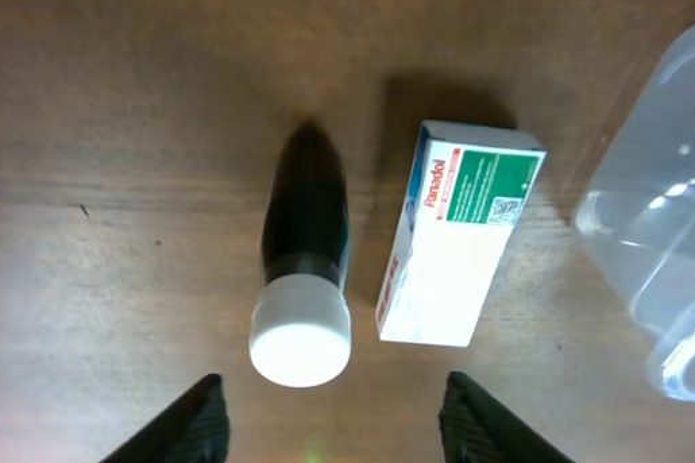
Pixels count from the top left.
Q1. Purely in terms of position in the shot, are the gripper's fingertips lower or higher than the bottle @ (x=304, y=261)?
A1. lower

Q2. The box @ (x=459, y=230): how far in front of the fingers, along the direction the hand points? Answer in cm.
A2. 11.1 centimeters

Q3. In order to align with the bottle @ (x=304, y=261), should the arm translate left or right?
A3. left

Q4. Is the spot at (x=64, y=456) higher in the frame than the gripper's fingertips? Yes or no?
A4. no

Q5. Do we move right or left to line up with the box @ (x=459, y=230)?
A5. right

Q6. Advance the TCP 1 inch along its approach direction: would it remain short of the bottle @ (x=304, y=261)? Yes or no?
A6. yes

